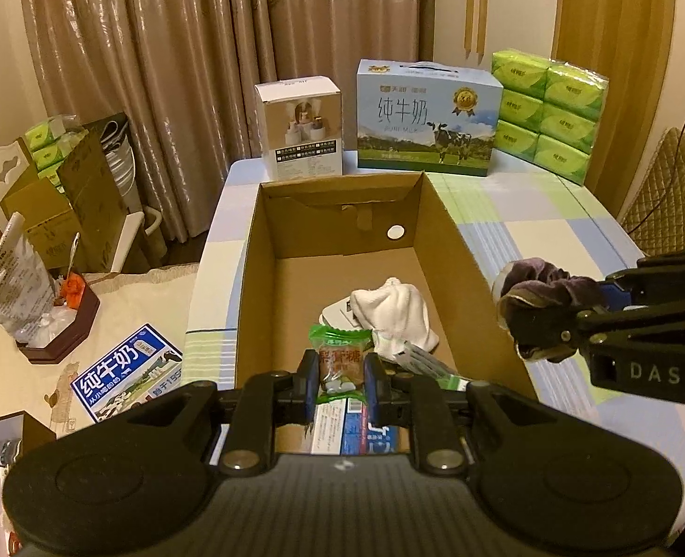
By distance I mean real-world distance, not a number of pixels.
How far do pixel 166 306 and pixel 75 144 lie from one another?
72.7 centimetres

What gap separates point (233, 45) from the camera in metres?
1.13

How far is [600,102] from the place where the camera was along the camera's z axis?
0.49 metres

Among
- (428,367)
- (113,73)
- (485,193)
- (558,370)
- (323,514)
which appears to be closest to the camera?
(323,514)

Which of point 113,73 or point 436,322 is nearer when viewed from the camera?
point 436,322

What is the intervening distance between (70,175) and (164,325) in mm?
570

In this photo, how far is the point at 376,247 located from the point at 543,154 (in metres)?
0.51

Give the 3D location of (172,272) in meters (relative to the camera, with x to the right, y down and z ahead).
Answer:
(-0.465, -0.016, 0.878)

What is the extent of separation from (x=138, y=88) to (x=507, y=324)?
63.02 inches

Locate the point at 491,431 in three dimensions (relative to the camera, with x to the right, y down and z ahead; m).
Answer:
(0.034, 0.035, 0.070)

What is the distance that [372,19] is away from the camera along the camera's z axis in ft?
3.83

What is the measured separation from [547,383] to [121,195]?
151.6cm

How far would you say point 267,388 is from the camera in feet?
0.31

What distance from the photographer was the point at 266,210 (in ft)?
1.45

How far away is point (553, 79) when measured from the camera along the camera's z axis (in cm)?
54.1

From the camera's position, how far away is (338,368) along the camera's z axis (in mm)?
149

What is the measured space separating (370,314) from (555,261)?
0.35 m

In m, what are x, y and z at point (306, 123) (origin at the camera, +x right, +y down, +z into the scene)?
(-0.061, -0.261, 0.546)

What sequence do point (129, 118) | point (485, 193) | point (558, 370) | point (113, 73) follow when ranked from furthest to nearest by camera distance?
1. point (129, 118)
2. point (113, 73)
3. point (485, 193)
4. point (558, 370)

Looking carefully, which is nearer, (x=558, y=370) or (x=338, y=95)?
(x=558, y=370)

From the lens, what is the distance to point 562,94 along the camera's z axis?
1.802 ft

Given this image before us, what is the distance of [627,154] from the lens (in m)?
0.79
